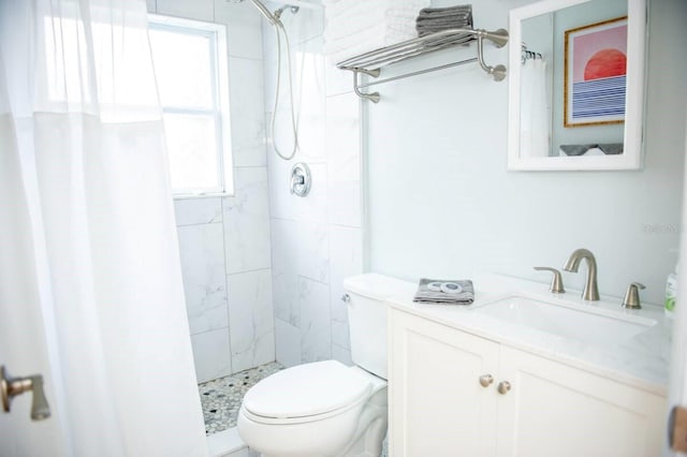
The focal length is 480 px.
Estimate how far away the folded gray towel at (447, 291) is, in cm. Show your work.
Edges: (416, 291), (474, 292)
True span ≈ 17.8 cm
Span in pixels = sqrt((474 - 416)^2 + (292 - 291)^2) = 58 px
Depth = focal length * true span / span in pixels = 480 * 17.8 / 58 = 147.3 cm
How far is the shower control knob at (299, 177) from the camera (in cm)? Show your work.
Edges: (301, 162), (301, 197)
True span ≈ 19.3 cm
Span in pixels = 197 - 162 = 35 px
Depth = focal length * true span / span in pixels = 480 * 19.3 / 35 = 264.7 cm
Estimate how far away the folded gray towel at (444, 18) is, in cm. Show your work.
Edges: (416, 23), (472, 14)
True span ≈ 19.1 cm
Span in pixels = sqrt((472 - 416)^2 + (23 - 14)^2) = 57 px
Depth = focal length * true span / span in pixels = 480 * 19.1 / 57 = 160.8 cm
